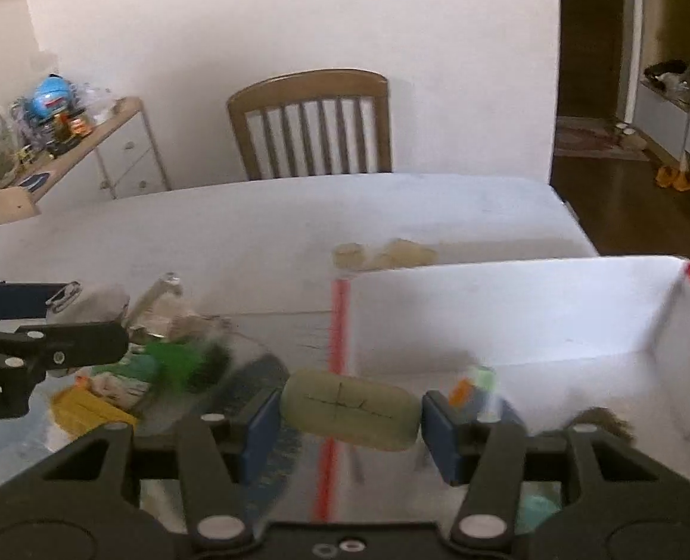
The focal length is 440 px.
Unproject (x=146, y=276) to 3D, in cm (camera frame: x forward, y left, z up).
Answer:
(53.4, 25.6, 0.6)

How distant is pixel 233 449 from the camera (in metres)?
0.09

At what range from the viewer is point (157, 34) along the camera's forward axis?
1.10 meters

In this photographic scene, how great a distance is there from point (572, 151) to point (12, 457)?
2.74 meters

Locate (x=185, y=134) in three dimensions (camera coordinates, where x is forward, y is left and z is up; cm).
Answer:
(131.9, 51.7, 47.2)

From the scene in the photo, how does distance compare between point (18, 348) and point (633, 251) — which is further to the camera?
point (633, 251)

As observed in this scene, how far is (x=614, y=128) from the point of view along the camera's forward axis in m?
2.38

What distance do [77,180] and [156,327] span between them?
805mm

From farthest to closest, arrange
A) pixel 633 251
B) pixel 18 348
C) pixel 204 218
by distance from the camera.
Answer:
pixel 633 251 → pixel 204 218 → pixel 18 348

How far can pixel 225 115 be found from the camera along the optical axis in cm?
127.8

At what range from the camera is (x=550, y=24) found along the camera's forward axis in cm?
102.2

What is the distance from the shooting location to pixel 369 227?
0.55m

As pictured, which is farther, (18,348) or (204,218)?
(204,218)

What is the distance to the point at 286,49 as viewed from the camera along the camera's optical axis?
45.01 inches

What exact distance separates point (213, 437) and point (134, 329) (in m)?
0.34

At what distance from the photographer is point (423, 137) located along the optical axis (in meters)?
1.30

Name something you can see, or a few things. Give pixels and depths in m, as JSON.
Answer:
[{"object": "wooden chair", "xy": [313, 123], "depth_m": 1.261}]

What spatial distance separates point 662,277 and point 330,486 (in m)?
0.29
